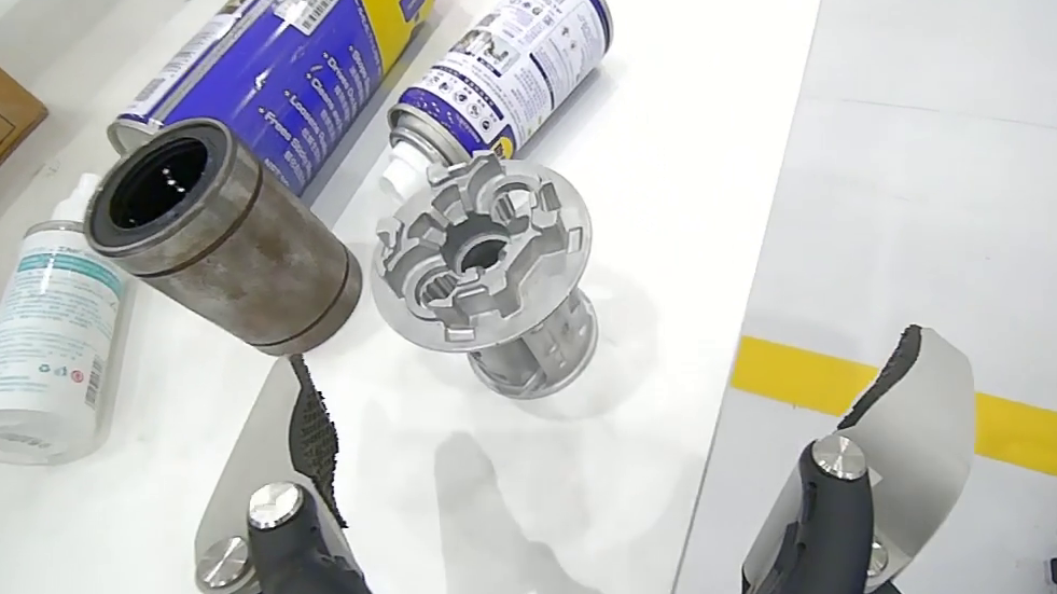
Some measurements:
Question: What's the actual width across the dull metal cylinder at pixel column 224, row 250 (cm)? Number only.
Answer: 5.1

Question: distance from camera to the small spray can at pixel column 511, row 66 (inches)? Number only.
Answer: 7.5

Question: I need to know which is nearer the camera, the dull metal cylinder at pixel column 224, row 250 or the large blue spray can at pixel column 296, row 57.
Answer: dull metal cylinder

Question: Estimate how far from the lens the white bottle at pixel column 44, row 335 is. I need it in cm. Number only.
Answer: 19.1

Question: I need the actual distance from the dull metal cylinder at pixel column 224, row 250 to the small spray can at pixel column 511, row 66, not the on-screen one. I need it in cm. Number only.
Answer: 11.2

